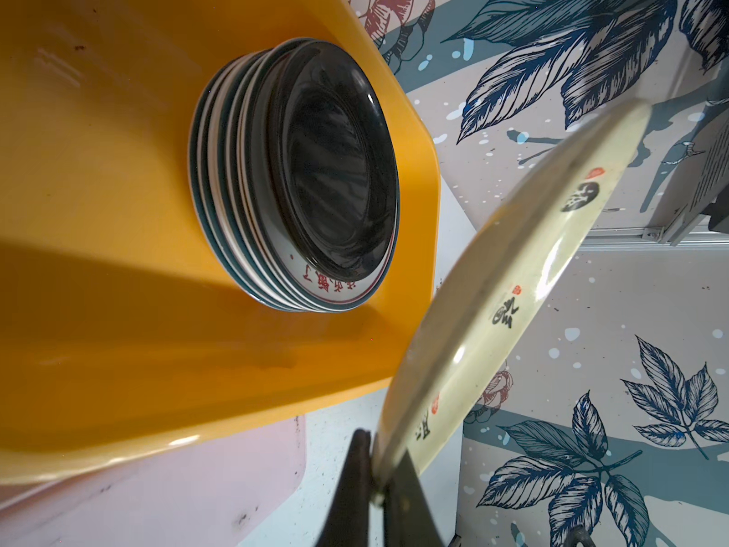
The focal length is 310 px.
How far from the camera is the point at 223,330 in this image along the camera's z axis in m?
0.215

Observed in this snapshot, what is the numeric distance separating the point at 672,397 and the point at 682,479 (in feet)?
0.460

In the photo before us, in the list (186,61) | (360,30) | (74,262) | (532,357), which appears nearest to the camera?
(74,262)

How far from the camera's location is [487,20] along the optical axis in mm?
322

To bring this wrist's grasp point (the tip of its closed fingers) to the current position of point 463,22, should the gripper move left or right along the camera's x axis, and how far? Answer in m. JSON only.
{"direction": "right", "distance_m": 0.106}

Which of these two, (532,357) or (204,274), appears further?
(532,357)

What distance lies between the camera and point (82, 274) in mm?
152

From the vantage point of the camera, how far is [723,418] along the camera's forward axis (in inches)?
22.44

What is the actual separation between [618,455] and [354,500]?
2.794ft

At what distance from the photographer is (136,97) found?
0.167 meters

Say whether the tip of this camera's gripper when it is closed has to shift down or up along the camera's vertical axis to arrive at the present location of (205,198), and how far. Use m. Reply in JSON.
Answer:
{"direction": "up", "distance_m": 0.088}

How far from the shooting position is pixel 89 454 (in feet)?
0.334

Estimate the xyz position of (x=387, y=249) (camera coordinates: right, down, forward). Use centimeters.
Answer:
(2.1, -2.1, 28.2)

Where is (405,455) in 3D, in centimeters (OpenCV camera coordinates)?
(1.0, 4.2, 7.7)

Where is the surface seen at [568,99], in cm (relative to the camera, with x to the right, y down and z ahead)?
(27.9, -22.3, 40.6)

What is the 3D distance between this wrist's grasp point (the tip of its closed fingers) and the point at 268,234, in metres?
0.121

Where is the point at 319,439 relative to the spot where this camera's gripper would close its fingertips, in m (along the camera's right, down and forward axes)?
(-0.046, 0.103, 0.212)

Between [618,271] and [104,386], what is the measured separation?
925mm

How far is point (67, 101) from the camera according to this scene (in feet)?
0.476

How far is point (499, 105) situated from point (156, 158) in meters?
0.437

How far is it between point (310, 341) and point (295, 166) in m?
0.159

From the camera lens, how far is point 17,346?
135 millimetres

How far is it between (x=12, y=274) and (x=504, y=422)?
890mm

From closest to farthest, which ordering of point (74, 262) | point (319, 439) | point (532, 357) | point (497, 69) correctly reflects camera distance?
point (74, 262)
point (319, 439)
point (497, 69)
point (532, 357)

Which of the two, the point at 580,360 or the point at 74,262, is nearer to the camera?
the point at 74,262

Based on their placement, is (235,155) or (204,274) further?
(204,274)

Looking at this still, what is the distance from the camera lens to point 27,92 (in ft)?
0.441
